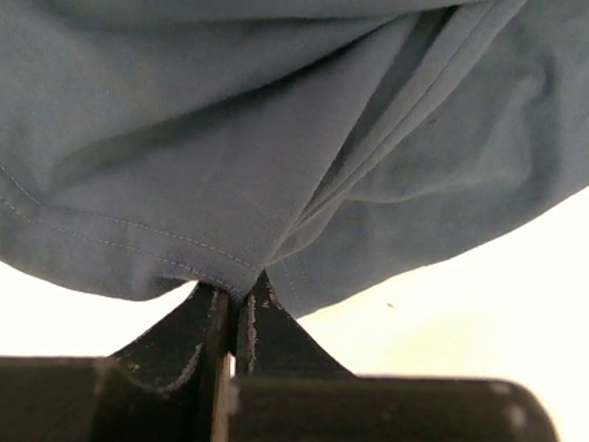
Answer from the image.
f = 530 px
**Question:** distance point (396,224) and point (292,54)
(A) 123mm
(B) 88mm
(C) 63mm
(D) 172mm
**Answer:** B

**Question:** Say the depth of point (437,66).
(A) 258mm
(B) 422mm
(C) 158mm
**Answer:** C

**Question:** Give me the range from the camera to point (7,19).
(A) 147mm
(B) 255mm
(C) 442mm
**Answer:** A

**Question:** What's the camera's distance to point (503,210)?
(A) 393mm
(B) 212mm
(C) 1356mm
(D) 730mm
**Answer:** B

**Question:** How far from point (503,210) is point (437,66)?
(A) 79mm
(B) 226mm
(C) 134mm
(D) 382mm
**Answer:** A

